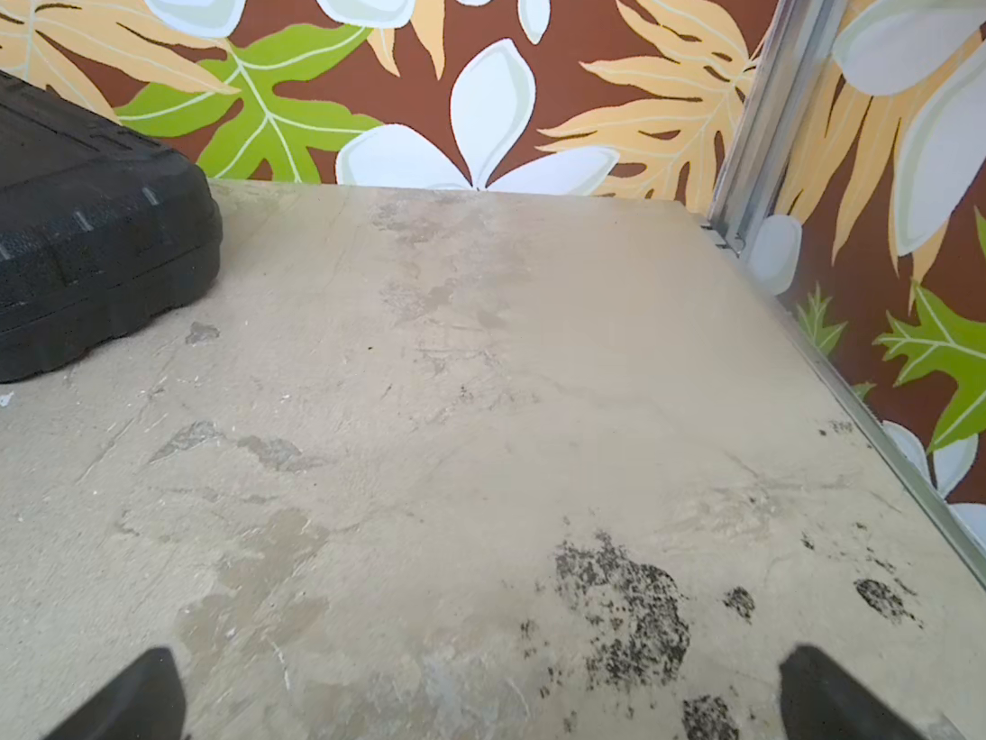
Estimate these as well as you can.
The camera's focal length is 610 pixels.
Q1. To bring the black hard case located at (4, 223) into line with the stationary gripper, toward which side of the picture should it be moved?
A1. right

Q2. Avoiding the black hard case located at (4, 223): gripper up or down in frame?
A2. down

